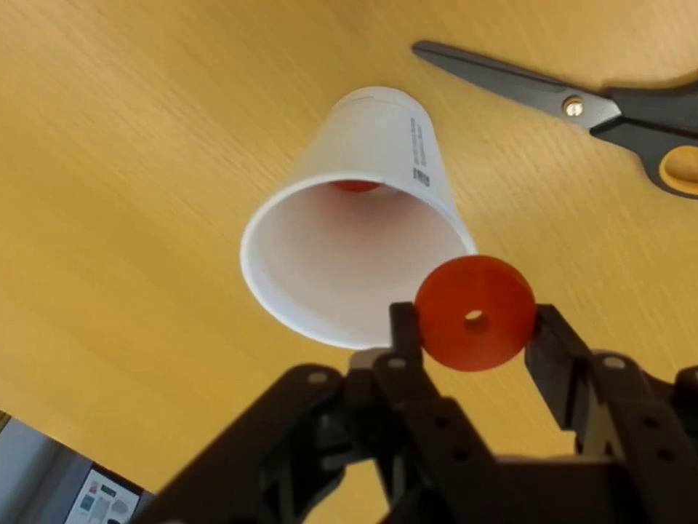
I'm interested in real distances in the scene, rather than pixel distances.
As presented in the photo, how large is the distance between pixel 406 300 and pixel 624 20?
15.8cm

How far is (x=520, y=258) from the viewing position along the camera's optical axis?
323mm

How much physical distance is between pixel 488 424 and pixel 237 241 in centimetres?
26.1

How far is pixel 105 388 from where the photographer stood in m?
0.46

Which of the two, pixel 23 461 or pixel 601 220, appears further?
pixel 23 461

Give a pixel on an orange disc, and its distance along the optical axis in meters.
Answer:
(474, 288), 0.151 meters

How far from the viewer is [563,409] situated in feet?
0.45

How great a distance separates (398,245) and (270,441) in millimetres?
176

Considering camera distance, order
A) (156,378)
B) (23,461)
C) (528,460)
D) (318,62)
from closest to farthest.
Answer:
(528,460), (318,62), (156,378), (23,461)

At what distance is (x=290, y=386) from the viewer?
0.12 meters

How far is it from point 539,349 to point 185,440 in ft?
1.40

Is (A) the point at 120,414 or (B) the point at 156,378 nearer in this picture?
(B) the point at 156,378

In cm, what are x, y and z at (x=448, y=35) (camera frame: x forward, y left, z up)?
(24.5, -4.6, 10.5)

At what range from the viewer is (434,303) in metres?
0.15

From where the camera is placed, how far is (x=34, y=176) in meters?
0.33

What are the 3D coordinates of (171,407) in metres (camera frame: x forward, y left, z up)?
(0.468, 0.152, -0.126)

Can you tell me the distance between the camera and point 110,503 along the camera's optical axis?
2.41 m

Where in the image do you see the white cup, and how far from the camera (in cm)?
[376, 143], 19.8 cm

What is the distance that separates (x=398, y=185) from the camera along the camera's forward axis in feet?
0.57
